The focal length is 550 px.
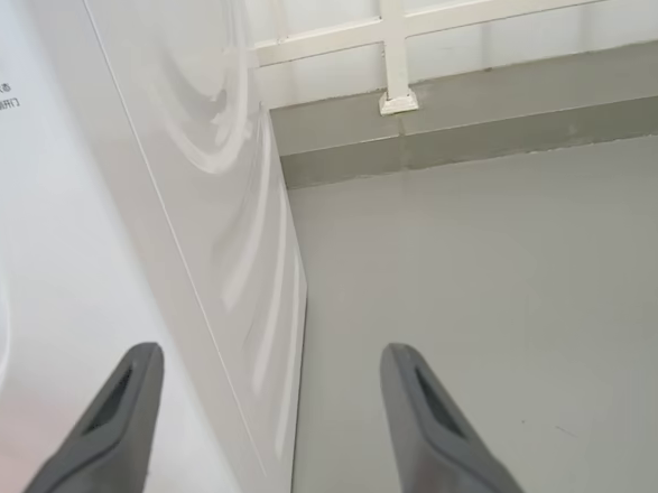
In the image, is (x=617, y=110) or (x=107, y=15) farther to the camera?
(x=617, y=110)

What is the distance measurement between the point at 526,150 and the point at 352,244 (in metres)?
0.380

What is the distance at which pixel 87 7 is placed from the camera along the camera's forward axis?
242 mm

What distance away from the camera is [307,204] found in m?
1.009

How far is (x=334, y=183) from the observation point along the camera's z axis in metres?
1.053

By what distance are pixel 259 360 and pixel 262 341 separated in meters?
0.027

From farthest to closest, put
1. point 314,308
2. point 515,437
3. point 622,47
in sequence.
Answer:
point 622,47 > point 314,308 > point 515,437

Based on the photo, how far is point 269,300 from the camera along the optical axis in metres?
0.547

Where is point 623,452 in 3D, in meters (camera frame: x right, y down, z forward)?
(0.276, 0.194, 0.544)

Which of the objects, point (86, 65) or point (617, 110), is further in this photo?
point (617, 110)

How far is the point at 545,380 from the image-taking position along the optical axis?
2.046 ft

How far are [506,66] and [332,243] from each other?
584mm

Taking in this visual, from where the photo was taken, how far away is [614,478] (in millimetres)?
522

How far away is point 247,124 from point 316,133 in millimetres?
542

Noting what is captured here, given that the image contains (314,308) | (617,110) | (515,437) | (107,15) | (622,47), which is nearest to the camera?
(107,15)

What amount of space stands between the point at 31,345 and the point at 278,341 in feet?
0.988

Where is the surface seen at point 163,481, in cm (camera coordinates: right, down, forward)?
(-11.7, 16.8, 37.1)

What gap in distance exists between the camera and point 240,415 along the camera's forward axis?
1.324 feet

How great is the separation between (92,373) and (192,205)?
0.123 metres

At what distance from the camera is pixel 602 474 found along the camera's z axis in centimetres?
52.7

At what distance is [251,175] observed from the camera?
20.76 inches

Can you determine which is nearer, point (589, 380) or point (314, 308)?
point (589, 380)

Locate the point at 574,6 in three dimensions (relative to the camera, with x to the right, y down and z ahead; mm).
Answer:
(466, -461, 1129)
